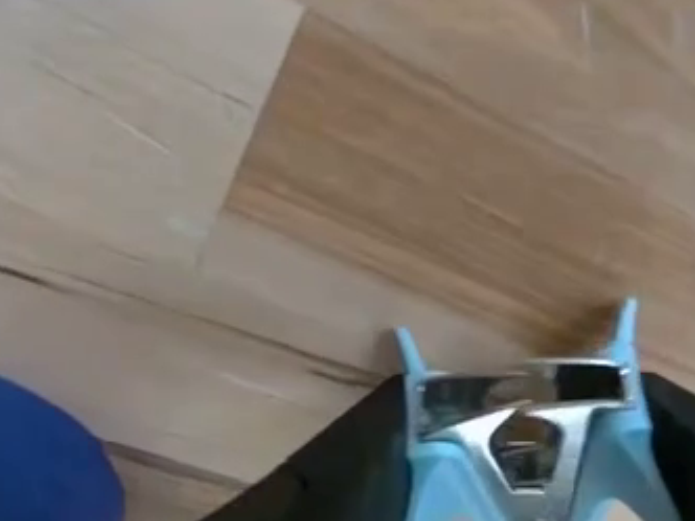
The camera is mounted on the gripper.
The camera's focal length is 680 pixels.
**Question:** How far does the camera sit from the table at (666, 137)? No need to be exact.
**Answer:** approx. 9 cm

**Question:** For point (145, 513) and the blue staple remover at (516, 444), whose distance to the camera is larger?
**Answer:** point (145, 513)

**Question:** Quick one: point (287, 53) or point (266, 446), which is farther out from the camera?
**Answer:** point (266, 446)

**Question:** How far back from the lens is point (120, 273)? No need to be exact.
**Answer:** approx. 12 cm

